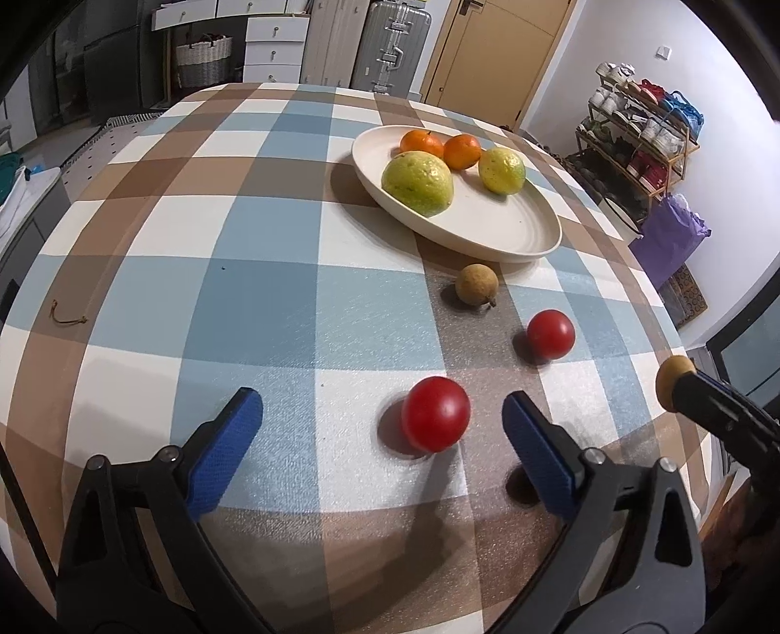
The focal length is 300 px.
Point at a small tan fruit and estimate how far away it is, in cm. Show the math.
Pixel: (477, 283)
Edges: (476, 264), (476, 306)
Apparent size = 306 − 264 = 42 px
Real size ≈ 2.4 cm
Depth = focal length × real size ÷ apparent size = 300 × 2.4 ÷ 42 = 17.1 cm
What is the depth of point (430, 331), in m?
0.161
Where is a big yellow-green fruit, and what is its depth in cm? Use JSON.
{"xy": [418, 179], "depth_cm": 17.4}
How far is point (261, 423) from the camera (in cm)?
10.6
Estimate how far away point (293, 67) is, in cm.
121.9
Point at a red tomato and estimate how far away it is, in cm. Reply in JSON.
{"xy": [437, 408], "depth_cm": 10.7}
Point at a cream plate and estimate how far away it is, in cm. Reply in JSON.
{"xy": [483, 225], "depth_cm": 23.4}
